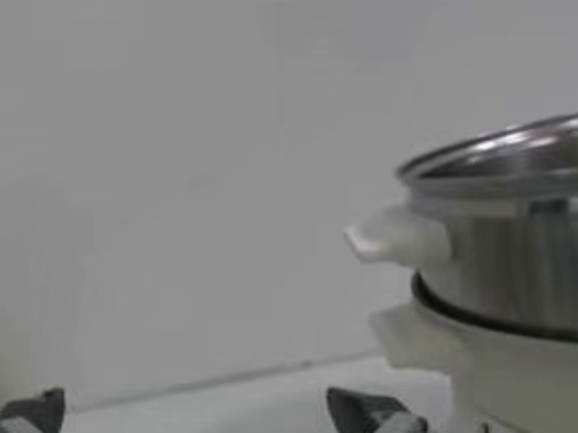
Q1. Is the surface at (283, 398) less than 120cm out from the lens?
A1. Yes.

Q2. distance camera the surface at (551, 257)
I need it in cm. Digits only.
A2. 30.0

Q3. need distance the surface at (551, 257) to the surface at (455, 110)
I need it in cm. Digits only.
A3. 42.7

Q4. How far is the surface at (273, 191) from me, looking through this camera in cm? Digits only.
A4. 70.6

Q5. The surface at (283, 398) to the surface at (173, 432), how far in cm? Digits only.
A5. 11.3

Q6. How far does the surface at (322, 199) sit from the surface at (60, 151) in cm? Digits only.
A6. 28.5

